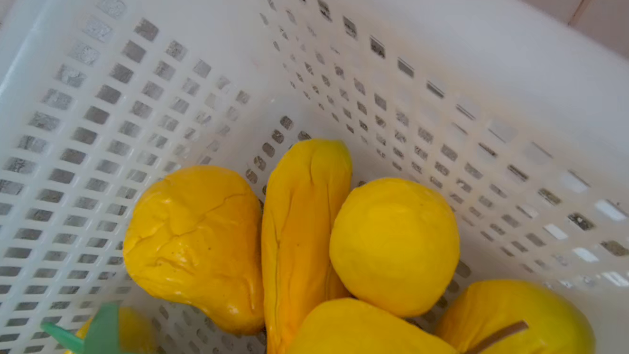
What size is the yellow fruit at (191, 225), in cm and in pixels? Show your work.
Actual size ≈ 6.1 cm
Edge pixels: (191, 167), (193, 305)
Size in pixels = √((193 − 191)² + (305 − 167)²) = 138 px
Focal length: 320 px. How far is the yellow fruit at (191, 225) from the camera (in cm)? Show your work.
Depth = focal length × actual size / size in pixels = 320 × 6.1 / 138 = 14.1 cm
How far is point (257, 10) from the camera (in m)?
0.13
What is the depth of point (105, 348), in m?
0.14
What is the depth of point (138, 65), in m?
0.14
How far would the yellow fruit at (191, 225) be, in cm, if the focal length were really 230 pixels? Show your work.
Depth = focal length × actual size / size in pixels = 230 × 6.1 / 138 = 10.2 cm
